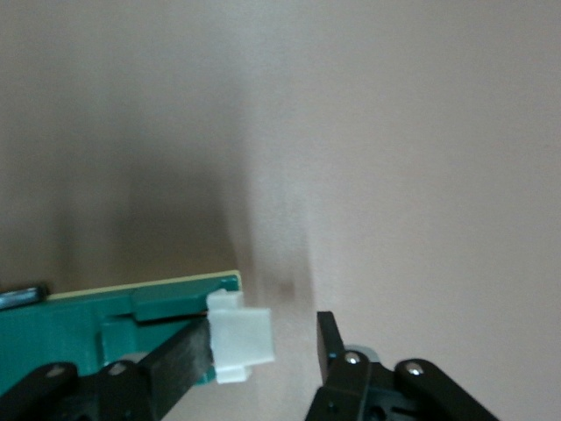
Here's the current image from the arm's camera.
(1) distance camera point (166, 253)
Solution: Point (166, 253) sits about 193 millimeters away.
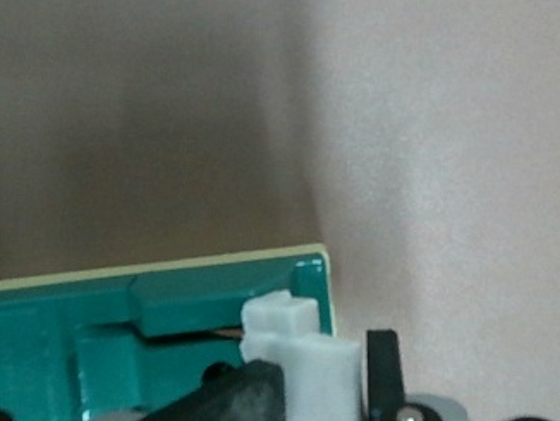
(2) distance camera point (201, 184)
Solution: Point (201, 184) sits about 206 millimeters away.
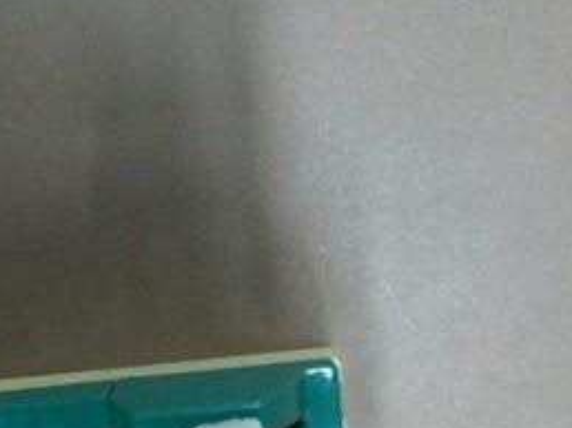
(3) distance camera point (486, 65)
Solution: Point (486, 65) sits about 222 millimeters away.
